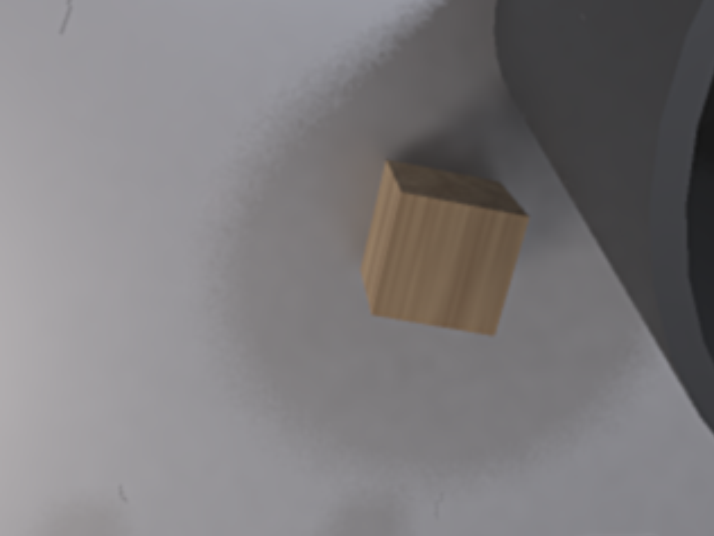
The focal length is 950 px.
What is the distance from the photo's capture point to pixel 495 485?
0.711 ft

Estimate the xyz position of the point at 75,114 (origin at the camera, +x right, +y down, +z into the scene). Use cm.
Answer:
(-5.3, -2.9, 18.0)

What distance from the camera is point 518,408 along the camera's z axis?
21.0 centimetres

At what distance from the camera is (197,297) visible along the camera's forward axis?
0.195 meters

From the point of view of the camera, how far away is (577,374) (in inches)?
8.21

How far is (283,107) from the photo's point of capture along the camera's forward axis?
183mm

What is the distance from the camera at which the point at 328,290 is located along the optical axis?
197 millimetres

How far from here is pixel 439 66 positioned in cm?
18.3

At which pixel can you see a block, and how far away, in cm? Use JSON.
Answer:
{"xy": [441, 247], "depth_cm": 17.0}

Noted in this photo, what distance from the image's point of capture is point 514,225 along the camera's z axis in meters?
0.170

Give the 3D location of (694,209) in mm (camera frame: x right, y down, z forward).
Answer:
(57, -10, 161)
